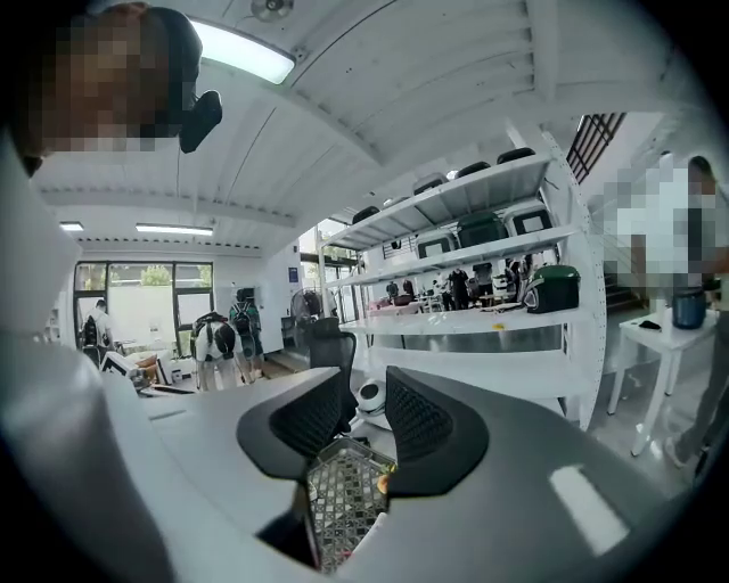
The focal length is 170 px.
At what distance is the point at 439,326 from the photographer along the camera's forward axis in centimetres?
98.7

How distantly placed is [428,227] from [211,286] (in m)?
4.651

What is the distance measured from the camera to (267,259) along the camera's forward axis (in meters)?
4.196

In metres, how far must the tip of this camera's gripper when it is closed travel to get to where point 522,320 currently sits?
1.018

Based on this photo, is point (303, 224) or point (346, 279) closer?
point (346, 279)

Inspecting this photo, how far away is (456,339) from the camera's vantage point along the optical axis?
2959 mm

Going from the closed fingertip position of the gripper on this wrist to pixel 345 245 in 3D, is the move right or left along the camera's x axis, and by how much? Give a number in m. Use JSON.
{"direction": "left", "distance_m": 0.207}

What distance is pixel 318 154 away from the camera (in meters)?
1.611

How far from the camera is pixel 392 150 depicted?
67.29 inches

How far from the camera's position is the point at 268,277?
13.490 ft

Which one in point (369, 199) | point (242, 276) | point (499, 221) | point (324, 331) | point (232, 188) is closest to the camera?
point (499, 221)

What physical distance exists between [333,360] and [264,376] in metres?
2.292

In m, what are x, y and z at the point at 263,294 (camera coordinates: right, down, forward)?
(-2.539, 0.248, 3.917)

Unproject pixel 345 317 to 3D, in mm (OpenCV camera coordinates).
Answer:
(-751, 1248, 6441)

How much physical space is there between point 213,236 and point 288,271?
7.087 ft

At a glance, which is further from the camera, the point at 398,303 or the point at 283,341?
the point at 283,341

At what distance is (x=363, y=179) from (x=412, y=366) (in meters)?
2.179

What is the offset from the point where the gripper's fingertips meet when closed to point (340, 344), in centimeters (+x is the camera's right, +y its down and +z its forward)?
(-19.5, 42.6, 121.0)

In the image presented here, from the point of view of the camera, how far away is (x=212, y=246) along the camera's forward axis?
3079mm

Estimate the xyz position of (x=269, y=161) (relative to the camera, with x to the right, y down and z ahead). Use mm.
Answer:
(-1076, -1384, 1530)

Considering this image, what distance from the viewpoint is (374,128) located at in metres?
1.382

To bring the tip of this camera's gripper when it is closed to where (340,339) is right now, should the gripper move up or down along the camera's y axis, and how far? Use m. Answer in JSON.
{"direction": "down", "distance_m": 0.391}

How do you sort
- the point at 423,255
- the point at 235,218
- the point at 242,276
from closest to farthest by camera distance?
the point at 423,255, the point at 235,218, the point at 242,276

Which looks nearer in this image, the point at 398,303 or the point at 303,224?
the point at 303,224

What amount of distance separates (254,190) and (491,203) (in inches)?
108.15

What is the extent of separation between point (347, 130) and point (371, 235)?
1.088 meters

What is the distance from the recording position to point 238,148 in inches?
48.08
